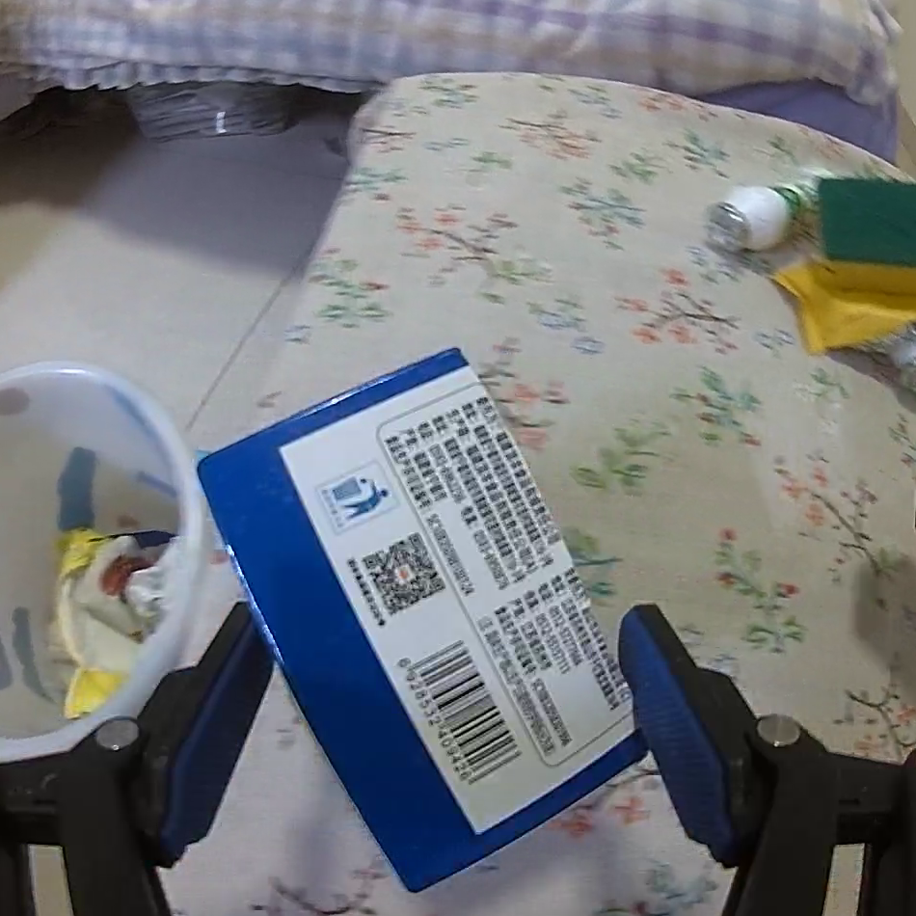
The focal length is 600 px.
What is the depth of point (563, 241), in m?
0.272
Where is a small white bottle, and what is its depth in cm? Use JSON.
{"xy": [754, 217], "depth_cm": 25.6}
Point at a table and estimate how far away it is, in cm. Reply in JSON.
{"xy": [662, 437], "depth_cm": 22.5}
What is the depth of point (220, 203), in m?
0.729
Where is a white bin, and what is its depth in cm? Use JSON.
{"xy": [36, 552], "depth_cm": 31.8}
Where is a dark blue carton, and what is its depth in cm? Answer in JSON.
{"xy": [417, 606], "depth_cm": 10.0}
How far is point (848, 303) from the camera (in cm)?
24.3
